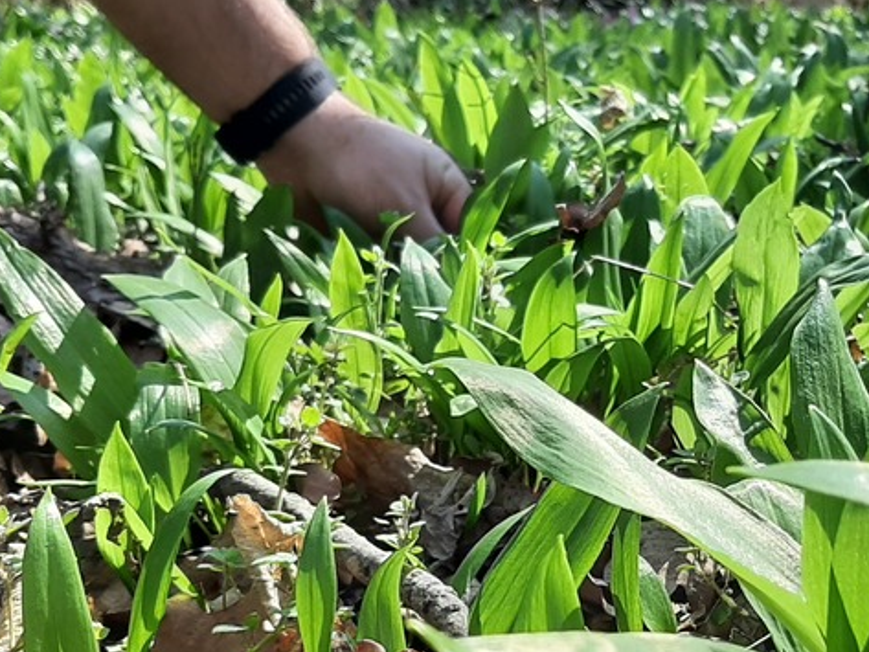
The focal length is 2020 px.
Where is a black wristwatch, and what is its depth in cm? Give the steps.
Position in the image: (274, 112)
Opposite edges: (226, 153), (327, 68)
Size in the image = √((327 - 226)² + (153 - 68)²) = 132 px
Physical size ≈ 6.2 cm
Distance = focal length · physical size / size in the image = 2020 · 6.2 / 132 = 94.9 cm
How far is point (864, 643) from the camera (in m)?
0.46
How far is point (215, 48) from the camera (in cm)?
92.9
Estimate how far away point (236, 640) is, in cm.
62.5
